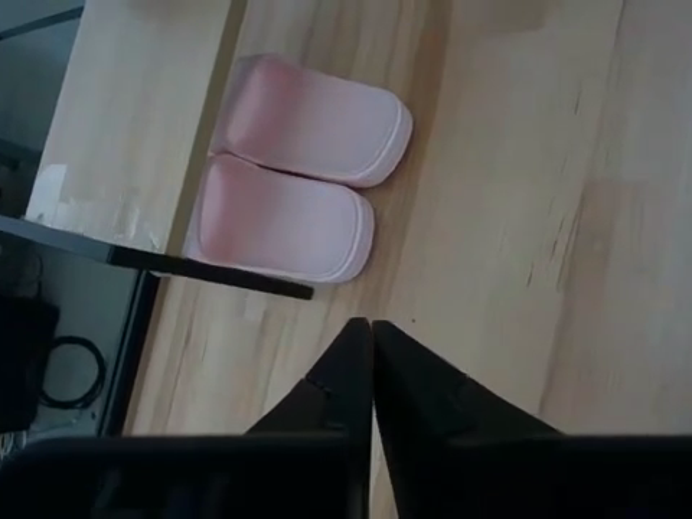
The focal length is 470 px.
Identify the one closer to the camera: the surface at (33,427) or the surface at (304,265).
Pretty sure it's the surface at (304,265).
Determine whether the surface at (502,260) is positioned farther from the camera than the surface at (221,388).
No.
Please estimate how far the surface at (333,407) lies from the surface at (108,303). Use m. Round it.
Just about 2.10 m.
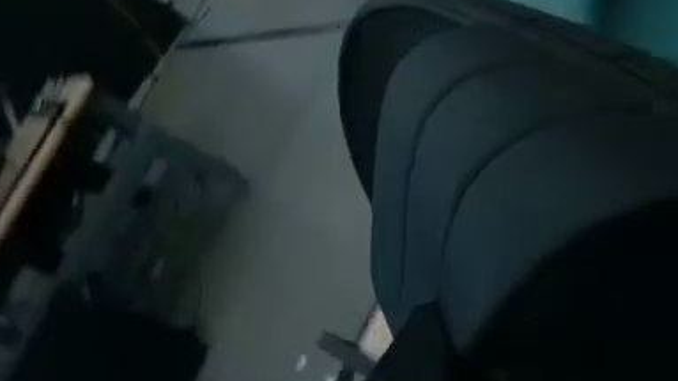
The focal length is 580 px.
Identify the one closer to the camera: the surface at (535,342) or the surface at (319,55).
Pretty sure it's the surface at (535,342).
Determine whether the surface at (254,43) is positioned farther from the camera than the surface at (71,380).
Yes.
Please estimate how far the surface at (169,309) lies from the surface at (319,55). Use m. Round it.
Just about 1.39 m.
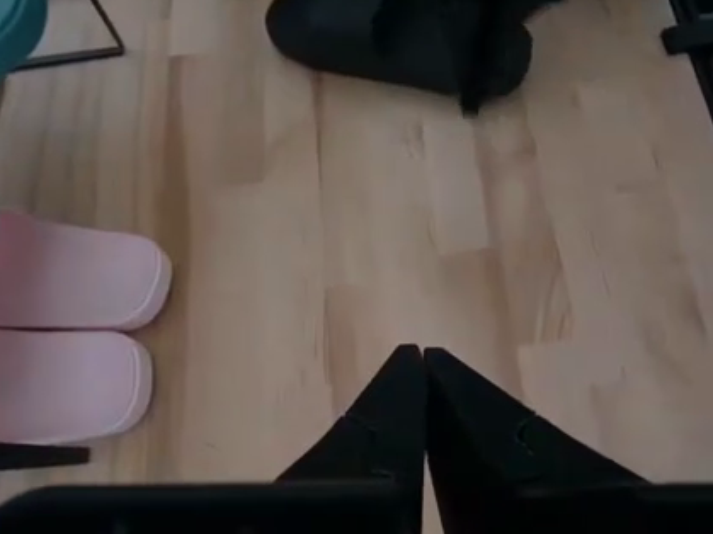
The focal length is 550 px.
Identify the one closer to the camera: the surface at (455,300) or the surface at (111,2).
Pretty sure it's the surface at (455,300).
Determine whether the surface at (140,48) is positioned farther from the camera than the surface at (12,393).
Yes.
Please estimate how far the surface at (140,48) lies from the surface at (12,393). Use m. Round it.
Just about 0.35 m.
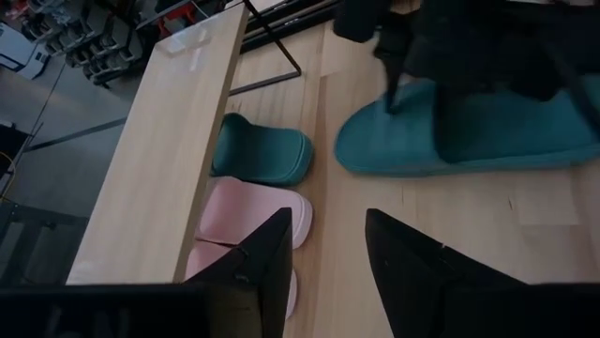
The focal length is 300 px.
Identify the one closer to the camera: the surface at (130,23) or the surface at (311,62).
Pretty sure it's the surface at (311,62).
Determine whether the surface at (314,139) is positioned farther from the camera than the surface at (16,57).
No.
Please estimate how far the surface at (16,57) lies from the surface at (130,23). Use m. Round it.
Just about 2.82 m.
